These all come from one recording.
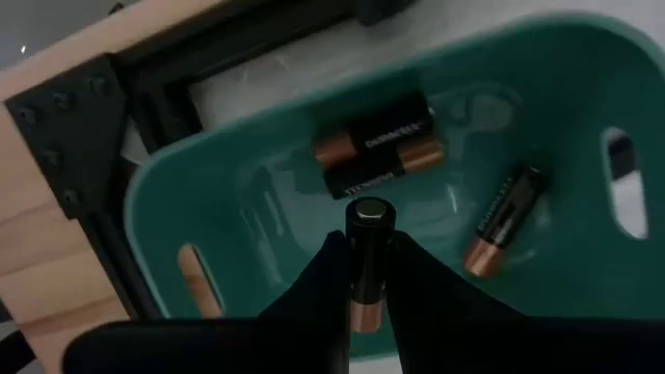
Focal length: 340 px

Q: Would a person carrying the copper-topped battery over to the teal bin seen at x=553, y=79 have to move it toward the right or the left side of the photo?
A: right
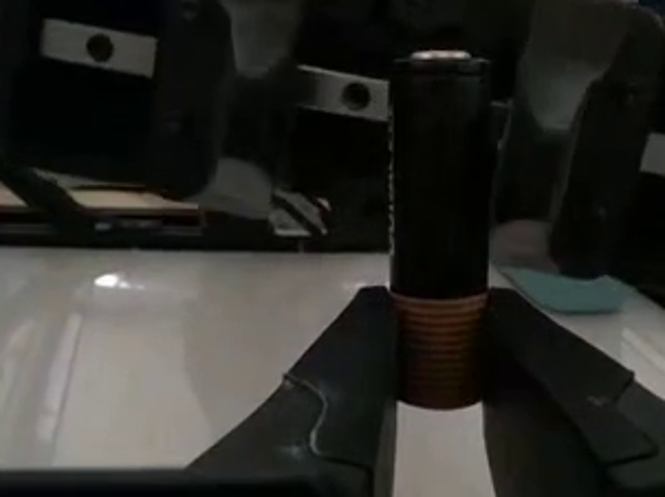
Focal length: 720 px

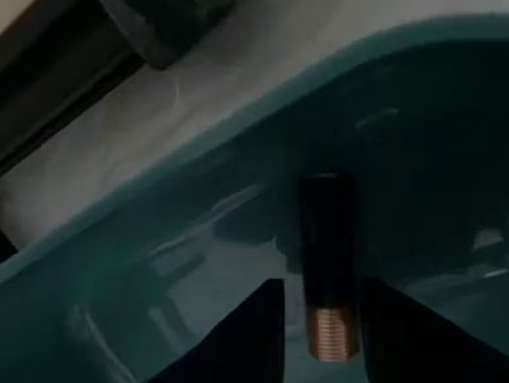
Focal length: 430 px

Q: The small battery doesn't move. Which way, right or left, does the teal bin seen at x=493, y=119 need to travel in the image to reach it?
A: left
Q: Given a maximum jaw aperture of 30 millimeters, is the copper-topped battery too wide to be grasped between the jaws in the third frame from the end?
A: no
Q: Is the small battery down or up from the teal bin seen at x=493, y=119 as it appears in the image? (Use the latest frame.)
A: down
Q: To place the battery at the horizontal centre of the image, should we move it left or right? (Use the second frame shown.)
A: left
